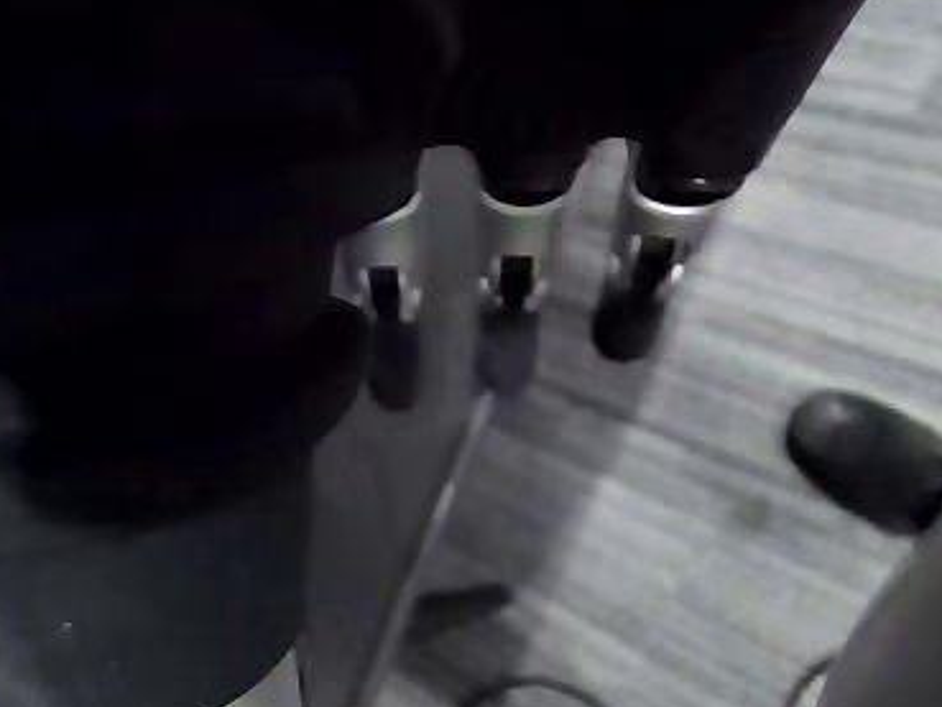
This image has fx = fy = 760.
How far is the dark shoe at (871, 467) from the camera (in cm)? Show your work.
Real size ≈ 7.3 cm
Edges: (847, 511), (900, 415)
Apparent size = √((900 − 847)² + (511 − 415)²) = 110 px
Distance from the camera = focal length × real size ÷ apparent size = 760 × 7.3 ÷ 110 = 50.4 cm
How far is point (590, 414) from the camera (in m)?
0.61
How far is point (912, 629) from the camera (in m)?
0.12
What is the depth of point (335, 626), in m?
0.39
